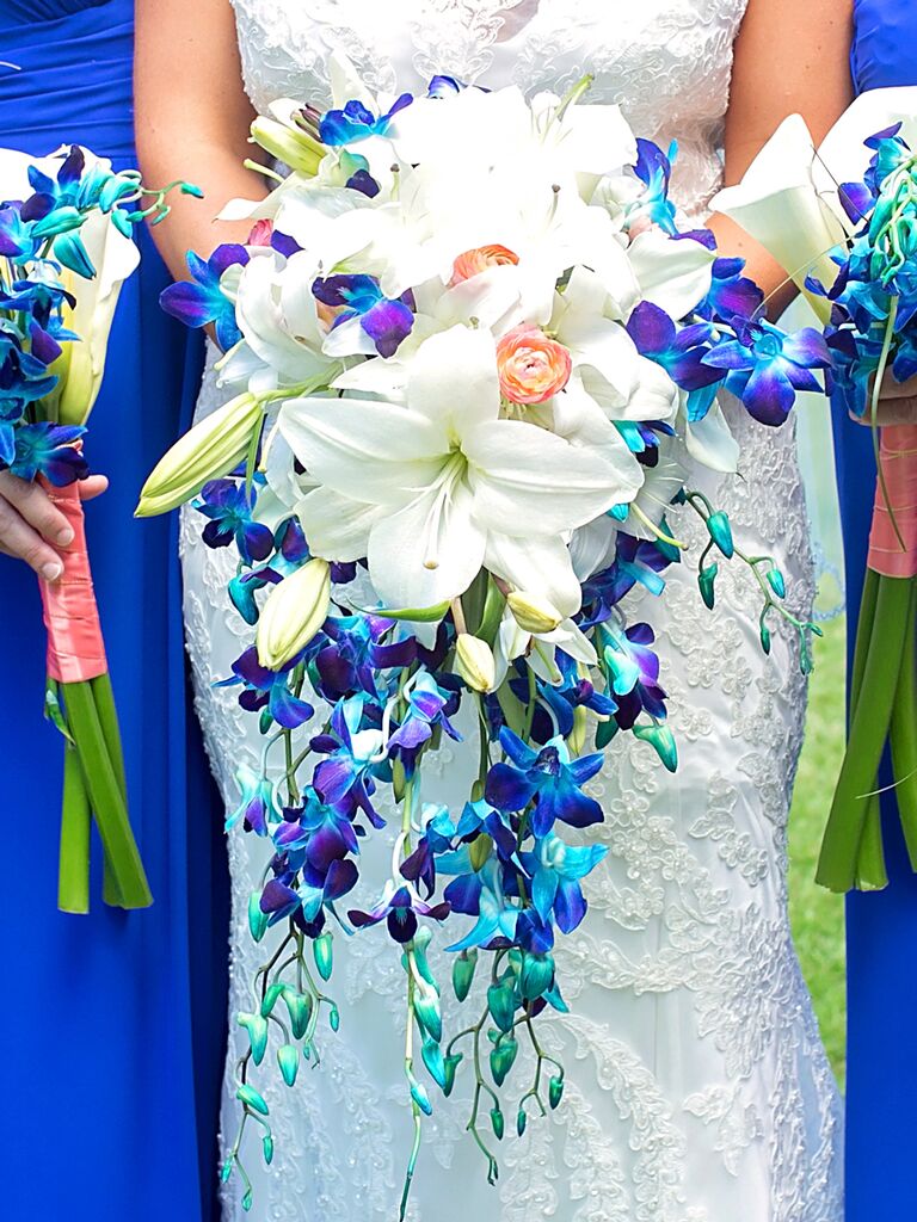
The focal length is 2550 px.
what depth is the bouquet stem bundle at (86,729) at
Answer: around 5.1 feet
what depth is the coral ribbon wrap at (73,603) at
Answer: around 5.1 feet
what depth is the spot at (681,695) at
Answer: around 5.0 feet
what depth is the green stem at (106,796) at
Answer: around 5.1 feet
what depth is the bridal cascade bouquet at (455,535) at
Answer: around 3.9 feet
